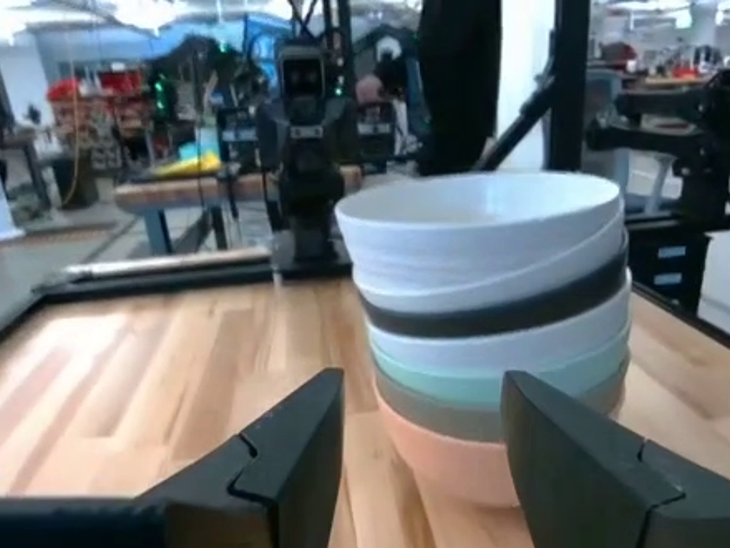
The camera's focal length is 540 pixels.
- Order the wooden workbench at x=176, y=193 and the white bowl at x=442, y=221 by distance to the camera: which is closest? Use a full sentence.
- Of the wooden workbench at x=176, y=193 and the white bowl at x=442, y=221, the one in front from the camera's view is the white bowl.
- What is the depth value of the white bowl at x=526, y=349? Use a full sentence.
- The z-distance from the camera to the white bowl at x=526, y=349 is 24.8 centimeters.
